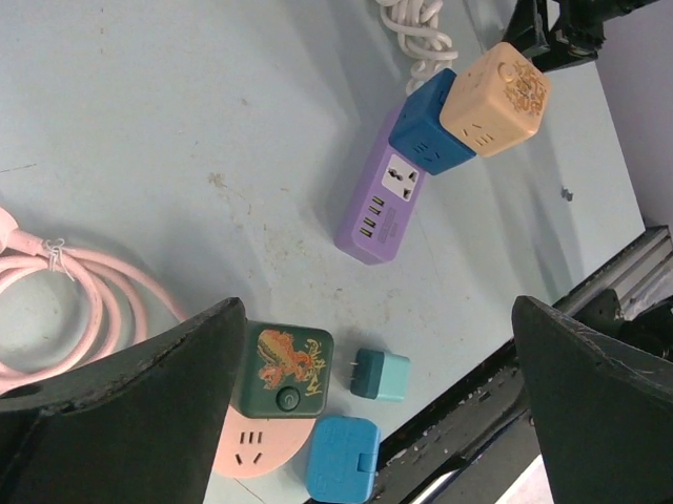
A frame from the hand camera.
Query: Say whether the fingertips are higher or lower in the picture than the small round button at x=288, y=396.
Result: In the picture, the fingertips appear higher than the small round button at x=288, y=396.
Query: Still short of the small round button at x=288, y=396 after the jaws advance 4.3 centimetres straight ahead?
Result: no
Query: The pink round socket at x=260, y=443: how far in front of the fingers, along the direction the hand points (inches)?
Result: About 0.7 inches, forward only.
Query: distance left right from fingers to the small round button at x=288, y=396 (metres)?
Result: 0.057 metres to the left, roughly.
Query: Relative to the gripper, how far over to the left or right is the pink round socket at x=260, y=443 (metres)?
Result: It comes to 0.087 metres to the left.
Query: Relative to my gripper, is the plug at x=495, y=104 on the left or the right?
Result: That's right.
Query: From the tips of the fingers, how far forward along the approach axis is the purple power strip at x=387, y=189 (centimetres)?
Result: Around 21.9 centimetres to go.
